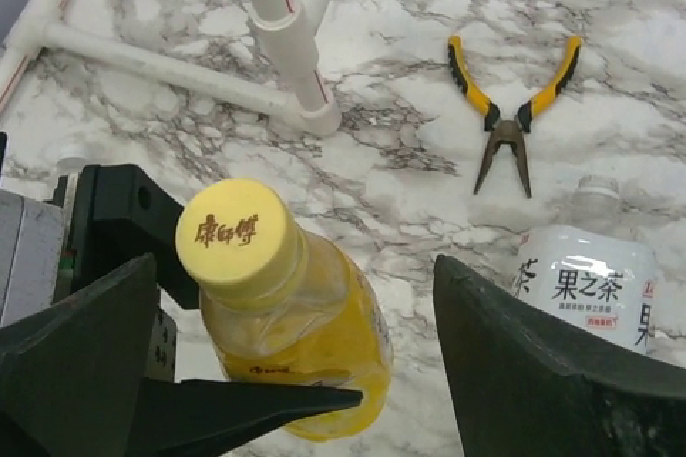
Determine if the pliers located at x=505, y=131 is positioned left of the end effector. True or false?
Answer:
false
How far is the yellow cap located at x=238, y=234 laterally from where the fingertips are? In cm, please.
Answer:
1.3 centimetres left
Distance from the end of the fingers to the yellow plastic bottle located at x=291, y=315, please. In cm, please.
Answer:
1.9 centimetres
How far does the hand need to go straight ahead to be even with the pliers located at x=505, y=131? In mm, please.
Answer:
262 millimetres
